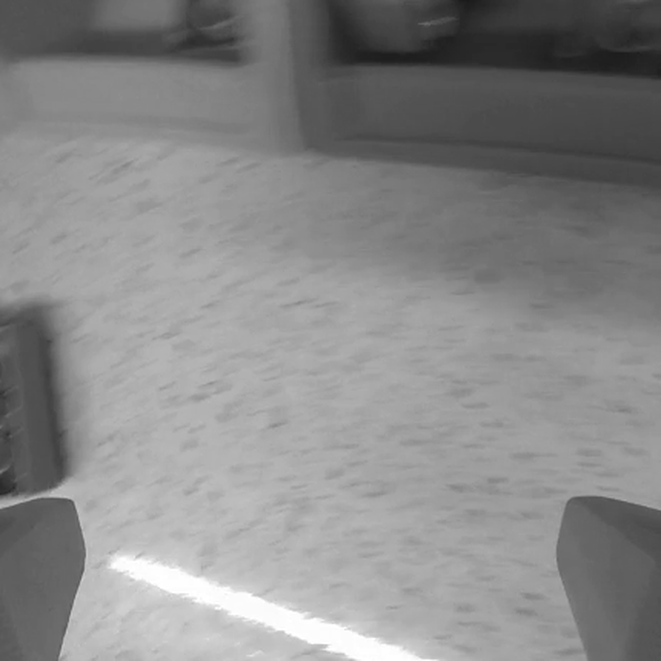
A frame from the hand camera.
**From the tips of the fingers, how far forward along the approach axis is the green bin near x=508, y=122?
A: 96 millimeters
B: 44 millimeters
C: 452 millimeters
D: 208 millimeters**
A

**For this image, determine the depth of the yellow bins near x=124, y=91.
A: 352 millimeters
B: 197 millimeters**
B

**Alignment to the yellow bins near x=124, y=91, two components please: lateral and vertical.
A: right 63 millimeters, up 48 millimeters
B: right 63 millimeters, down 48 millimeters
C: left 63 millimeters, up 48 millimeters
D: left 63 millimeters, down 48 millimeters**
C

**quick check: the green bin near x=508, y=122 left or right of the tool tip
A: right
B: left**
A

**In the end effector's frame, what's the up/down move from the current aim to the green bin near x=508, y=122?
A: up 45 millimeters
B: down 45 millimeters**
A

